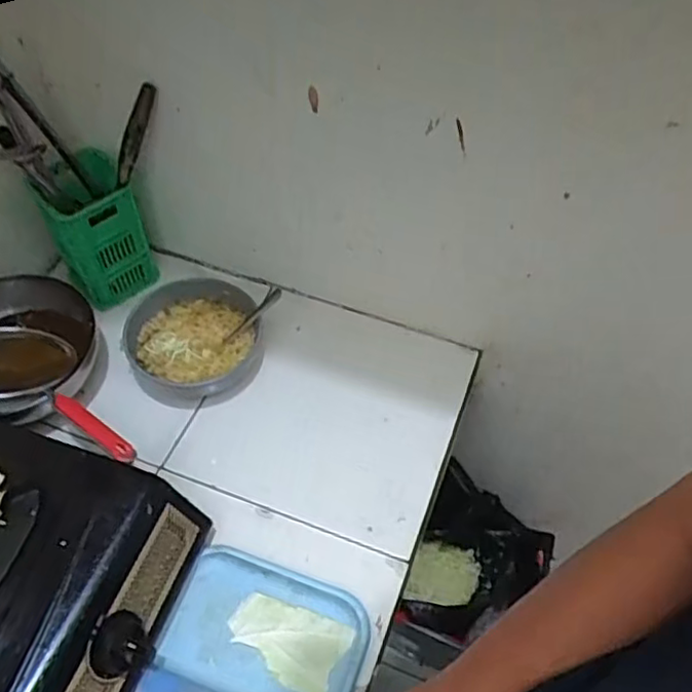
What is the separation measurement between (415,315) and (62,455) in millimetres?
457

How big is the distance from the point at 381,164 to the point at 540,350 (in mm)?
310

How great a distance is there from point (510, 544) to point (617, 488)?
0.216 meters

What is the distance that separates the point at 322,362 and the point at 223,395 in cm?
12.9

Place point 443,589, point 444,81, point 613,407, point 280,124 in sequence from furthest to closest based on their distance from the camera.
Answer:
point 443,589 → point 613,407 → point 280,124 → point 444,81

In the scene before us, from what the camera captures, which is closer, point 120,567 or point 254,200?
point 120,567

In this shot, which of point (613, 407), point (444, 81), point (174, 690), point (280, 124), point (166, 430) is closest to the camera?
point (444, 81)

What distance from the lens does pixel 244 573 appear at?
67.2cm

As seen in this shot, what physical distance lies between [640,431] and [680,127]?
44.5 cm

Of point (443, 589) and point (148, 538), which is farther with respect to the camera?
point (443, 589)

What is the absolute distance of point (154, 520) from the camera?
23.81 inches

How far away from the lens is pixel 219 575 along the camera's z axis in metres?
0.672

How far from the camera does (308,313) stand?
2.858 ft

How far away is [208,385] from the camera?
780 millimetres

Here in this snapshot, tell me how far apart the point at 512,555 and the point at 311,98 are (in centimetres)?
80.7

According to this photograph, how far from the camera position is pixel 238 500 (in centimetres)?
72.7

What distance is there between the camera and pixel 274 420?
0.777 meters

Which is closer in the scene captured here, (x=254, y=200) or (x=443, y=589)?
(x=254, y=200)

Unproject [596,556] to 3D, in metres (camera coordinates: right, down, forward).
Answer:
(0.161, 0.136, 0.423)

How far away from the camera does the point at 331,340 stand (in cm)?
85.9

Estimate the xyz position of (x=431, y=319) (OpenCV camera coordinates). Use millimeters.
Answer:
(113, -35, 869)

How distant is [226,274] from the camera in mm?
911

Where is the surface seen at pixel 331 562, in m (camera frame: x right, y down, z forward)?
(-0.016, 0.230, 0.704)
